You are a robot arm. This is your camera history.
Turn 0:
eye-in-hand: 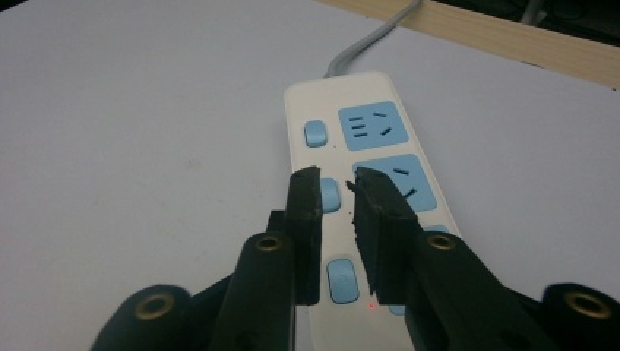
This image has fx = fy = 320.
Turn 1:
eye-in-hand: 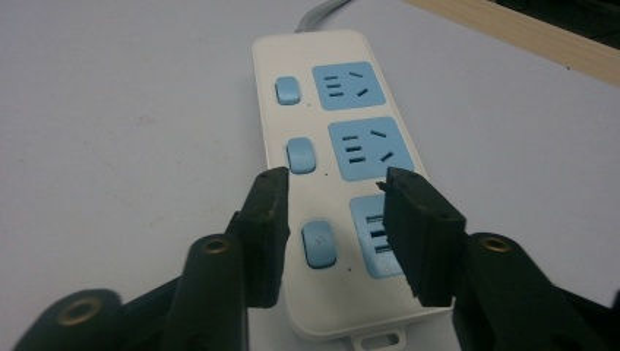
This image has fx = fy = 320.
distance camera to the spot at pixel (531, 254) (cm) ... 15.4
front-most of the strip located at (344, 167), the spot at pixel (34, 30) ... strip located at (344, 167)
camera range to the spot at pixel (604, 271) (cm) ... 15.1
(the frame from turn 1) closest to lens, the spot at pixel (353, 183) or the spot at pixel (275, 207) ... spot at pixel (275, 207)
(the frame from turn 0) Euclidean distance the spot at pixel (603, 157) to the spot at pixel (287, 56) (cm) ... 23.4
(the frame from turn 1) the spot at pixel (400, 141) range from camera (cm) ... 15.0
